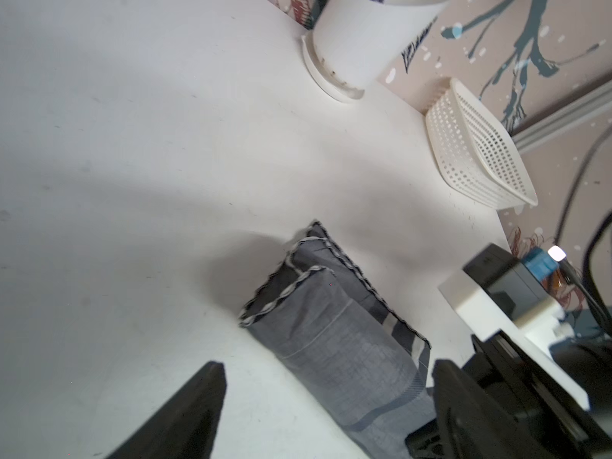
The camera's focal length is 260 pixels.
depth of the cloth at (318,314)
Measure in cm.
16.5 centimetres
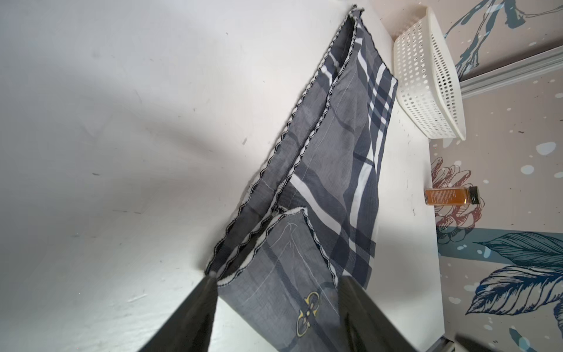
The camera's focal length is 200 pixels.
depth of the cloth at (298,240)
Measure in cm.
20.2 centimetres
